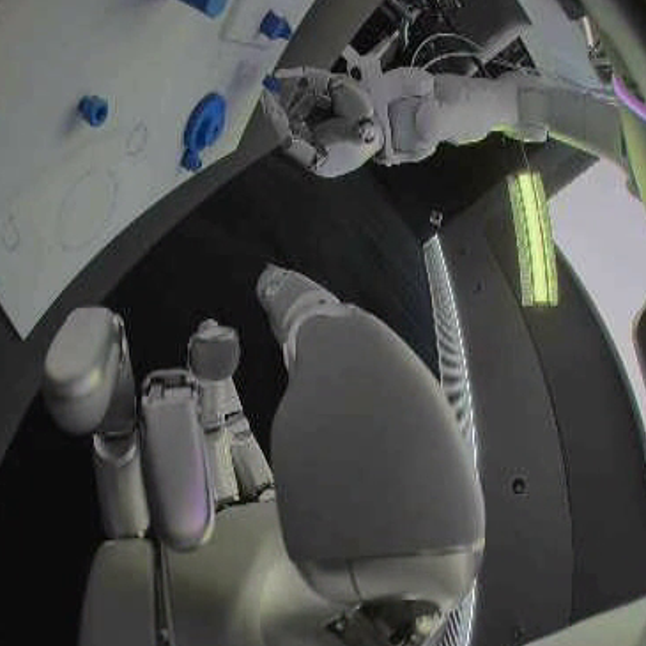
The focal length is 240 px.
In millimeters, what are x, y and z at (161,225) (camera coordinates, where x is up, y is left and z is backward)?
(128, 239, -301)

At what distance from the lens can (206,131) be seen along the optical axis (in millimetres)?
215

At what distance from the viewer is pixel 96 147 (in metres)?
0.101

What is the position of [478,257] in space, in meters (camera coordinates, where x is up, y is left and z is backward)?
(0.633, -1.793, -2.447)

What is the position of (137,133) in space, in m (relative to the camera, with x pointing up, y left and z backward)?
(0.131, 0.141, -0.134)

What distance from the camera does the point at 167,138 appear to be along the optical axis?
177mm

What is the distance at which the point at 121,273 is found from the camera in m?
0.240

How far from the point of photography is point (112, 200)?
0.150 meters

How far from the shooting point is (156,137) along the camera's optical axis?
0.526 ft

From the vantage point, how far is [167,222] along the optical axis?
31.0cm

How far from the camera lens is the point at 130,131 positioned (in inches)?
4.91

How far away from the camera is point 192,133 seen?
200mm
